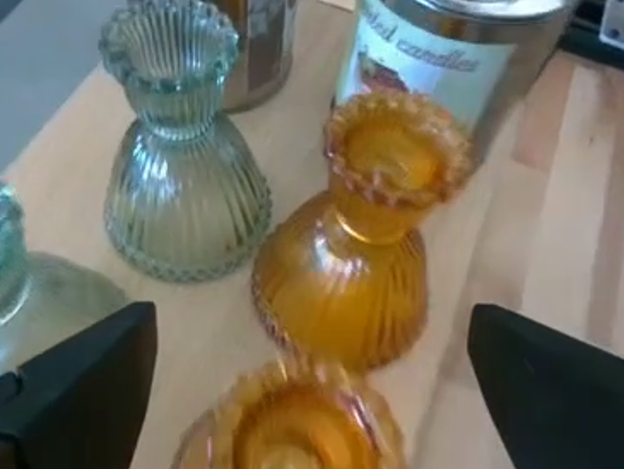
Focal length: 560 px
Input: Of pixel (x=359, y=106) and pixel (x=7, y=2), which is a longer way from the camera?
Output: pixel (x=7, y=2)
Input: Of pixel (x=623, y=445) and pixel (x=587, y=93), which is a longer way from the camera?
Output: pixel (x=587, y=93)
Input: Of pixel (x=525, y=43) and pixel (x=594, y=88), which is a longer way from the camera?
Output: pixel (x=594, y=88)
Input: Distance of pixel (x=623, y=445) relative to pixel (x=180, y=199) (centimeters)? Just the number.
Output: 15.4
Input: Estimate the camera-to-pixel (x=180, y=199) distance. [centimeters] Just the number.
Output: 19.3
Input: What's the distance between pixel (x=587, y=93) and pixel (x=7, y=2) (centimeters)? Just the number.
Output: 176.1
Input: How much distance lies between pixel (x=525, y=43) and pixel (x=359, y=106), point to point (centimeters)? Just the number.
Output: 7.4
